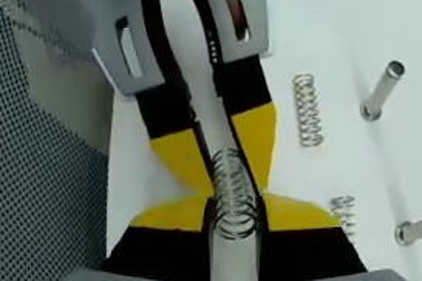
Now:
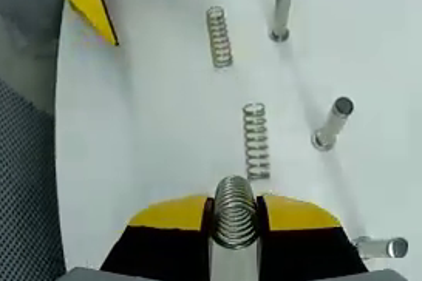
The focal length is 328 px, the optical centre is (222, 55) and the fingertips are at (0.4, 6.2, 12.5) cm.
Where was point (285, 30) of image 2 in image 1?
[378, 109]
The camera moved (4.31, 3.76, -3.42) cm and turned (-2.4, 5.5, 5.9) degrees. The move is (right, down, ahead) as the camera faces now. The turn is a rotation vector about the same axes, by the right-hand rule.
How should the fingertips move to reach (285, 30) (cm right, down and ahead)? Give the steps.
Match in image 1: (378, 109)
Lens distortion: too large to triangulate
Depth ≈ 25.4 cm
Right of the camera = (x - centre x) × depth / focal length = (285 - 222) × 25.4 / 328 = 4.9 cm
Down from the camera = (y - centre y) × depth / focal length = (30 - 55) × 25.4 / 328 = -1.9 cm
From the fingertips = (right, down, depth) - fingertips = (4.9, -1.9, 25.4) - (0.4, 6.2, 12.5) = (4.5, -8.1, 12.9) cm
Between the fingers? no
